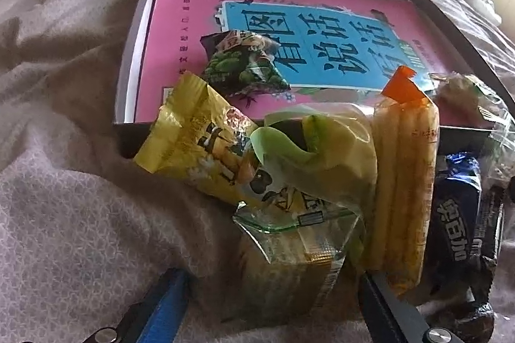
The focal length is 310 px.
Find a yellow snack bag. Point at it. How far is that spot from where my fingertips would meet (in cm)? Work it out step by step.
Where the fingertips would meet: at (275, 273), depth ≈ 13.1 cm
Yellow snack bag: at (198, 143), depth ≈ 10.8 cm
Forward = object depth − fingertip depth = 10.8 − 13.1 = -2.3 cm
Right of the fingertips ≈ -2.8 cm
Down from the fingertips ≈ -5.3 cm
Straight-line distance = √(forward² + right² + down²) = √((-2.3)² + (-2.8)² + (-5.3)²) = 6.4 cm
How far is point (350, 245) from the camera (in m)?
0.12
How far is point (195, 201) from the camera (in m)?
0.12
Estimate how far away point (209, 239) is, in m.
0.11
